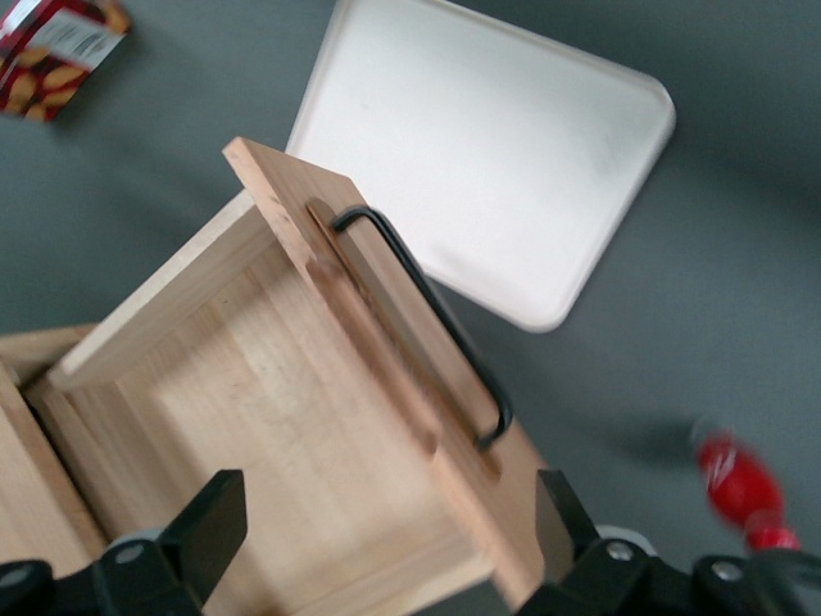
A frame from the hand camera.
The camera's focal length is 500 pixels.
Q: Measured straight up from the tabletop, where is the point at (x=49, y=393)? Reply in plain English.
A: It's 26.8 centimeters up.
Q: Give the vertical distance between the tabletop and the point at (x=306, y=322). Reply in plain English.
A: Its height is 22.6 centimeters.
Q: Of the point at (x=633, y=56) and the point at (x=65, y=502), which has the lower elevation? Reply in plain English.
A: The point at (x=633, y=56) is lower.
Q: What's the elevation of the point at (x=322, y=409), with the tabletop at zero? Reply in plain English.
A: It's 22.4 centimeters up.
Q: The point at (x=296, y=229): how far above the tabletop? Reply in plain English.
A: Its height is 33.8 centimeters.
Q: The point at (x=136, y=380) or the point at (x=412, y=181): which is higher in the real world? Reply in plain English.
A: It's the point at (x=136, y=380).
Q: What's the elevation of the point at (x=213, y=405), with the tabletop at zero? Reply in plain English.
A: Its height is 22.7 centimeters.
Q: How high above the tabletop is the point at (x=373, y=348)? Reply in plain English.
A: It's 33.7 centimeters up.
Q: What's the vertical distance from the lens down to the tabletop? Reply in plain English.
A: The camera is at 54.0 centimeters.
